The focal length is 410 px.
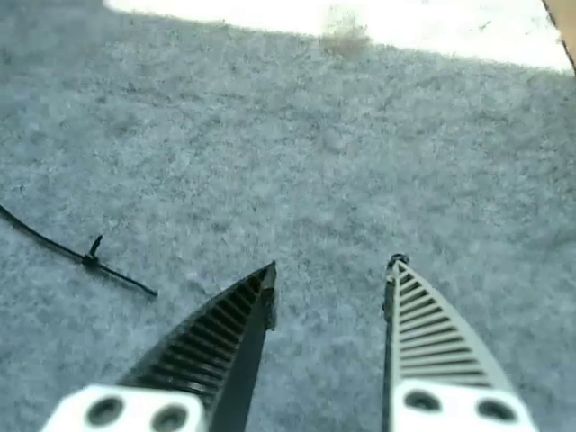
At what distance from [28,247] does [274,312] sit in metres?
0.121

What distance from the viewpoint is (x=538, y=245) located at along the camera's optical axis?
160 mm

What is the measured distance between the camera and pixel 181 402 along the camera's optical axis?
7.6 centimetres

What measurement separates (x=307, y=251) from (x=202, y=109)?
0.090m

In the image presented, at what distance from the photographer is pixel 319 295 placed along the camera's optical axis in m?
0.159

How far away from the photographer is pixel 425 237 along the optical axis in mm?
165

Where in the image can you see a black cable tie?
(82, 261)

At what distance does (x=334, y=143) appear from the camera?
186mm

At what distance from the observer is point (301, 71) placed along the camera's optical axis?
20.4cm

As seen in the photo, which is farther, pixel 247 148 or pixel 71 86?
pixel 71 86

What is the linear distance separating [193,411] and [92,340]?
4.17 inches

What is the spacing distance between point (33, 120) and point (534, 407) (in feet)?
0.822

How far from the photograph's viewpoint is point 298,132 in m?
0.190

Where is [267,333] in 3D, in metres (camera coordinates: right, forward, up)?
(-0.008, 0.155, -0.045)

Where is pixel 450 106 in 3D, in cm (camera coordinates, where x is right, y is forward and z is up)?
(7.5, 18.9, 5.1)

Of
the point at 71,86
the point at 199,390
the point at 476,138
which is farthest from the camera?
the point at 71,86

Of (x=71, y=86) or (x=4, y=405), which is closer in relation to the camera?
(x=4, y=405)

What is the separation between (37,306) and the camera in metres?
0.166
